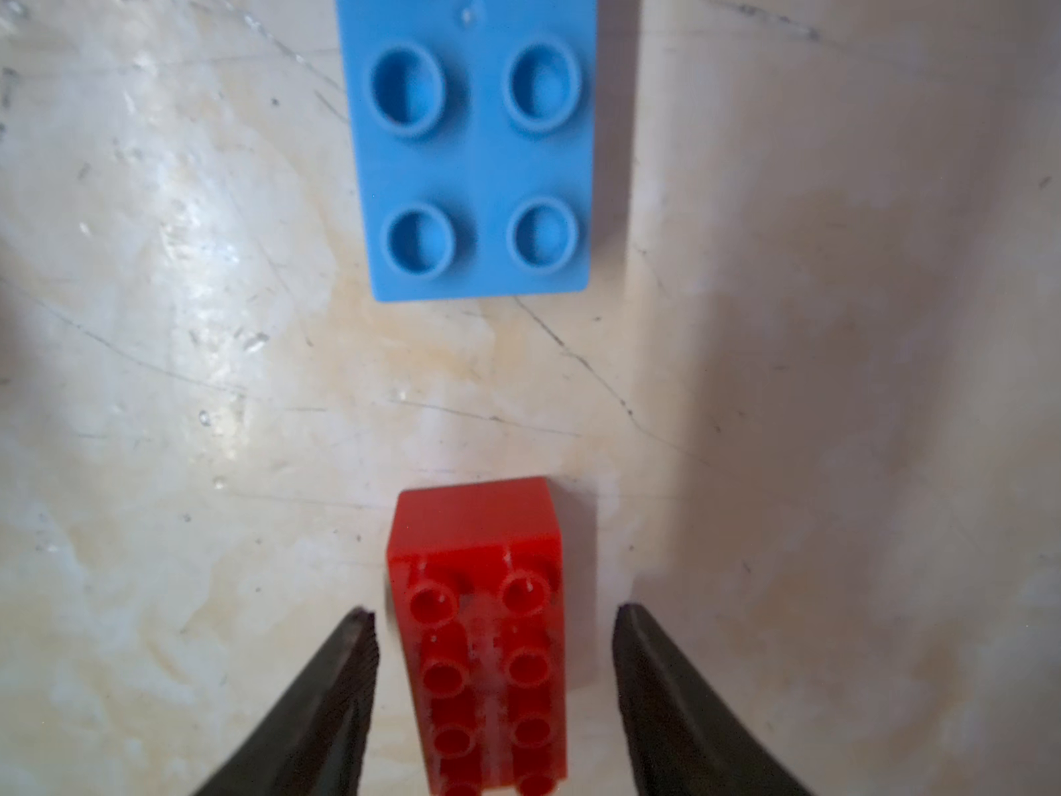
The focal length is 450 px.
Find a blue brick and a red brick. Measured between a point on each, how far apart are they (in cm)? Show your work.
Blue brick: at (477, 150), depth: about 6.3 cm
Red brick: at (481, 552), depth: about 7.8 cm
Offset across the image: about 5.8 cm
Depth offset = 7.8 - 6.3 = 1.5 cm
Total distance = sqrt(offset across the image^2 + depth offset^2) = sqrt(5.8^2 + 1.5^2) = 6.0 cm
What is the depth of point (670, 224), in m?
0.086
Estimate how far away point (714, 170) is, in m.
0.084
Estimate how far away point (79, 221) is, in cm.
7.9
